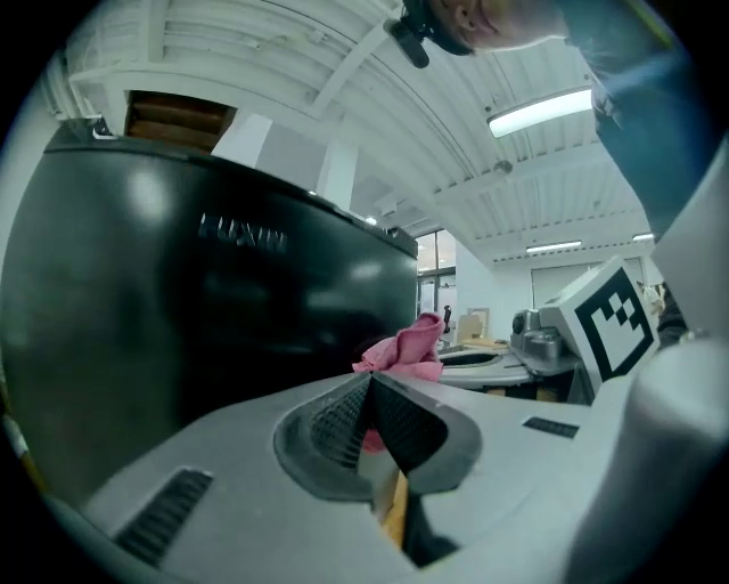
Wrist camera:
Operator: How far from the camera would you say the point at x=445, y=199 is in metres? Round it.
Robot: ~2.2 meters
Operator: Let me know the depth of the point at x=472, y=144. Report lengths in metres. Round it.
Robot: ~1.4 meters
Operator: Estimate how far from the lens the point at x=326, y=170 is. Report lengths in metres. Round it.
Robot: ~1.2 meters
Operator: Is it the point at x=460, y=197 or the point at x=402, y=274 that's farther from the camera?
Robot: the point at x=460, y=197
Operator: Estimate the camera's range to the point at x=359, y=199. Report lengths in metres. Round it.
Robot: ~6.0 meters
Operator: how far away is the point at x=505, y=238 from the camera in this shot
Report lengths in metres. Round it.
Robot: ~3.1 meters
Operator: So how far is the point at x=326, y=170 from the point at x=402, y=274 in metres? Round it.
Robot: ~1.4 meters
